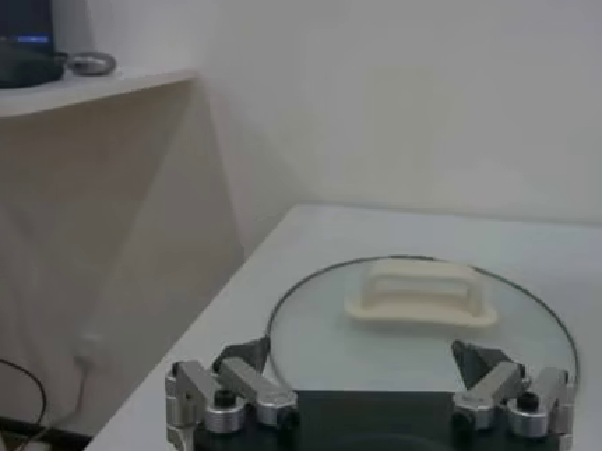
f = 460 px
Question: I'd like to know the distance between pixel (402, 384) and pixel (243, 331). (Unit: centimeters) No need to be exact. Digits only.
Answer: 16

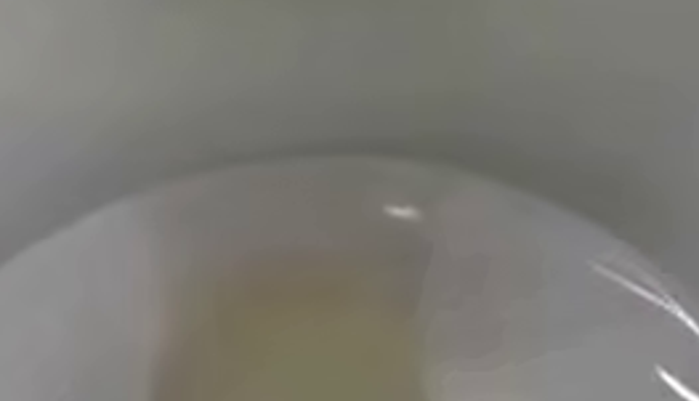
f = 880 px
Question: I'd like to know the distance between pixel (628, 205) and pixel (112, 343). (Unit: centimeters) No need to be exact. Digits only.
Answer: 17

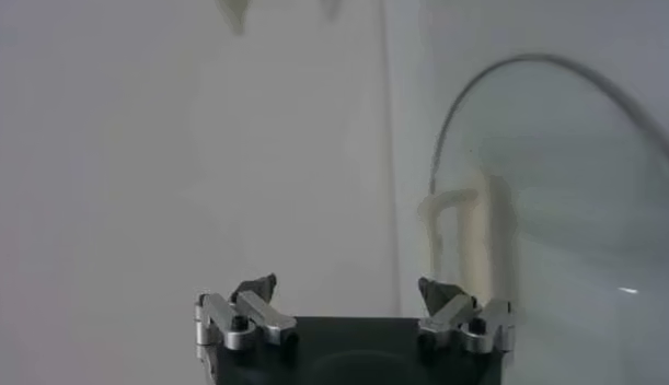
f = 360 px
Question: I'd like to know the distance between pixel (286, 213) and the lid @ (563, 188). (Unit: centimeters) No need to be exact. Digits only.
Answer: 41

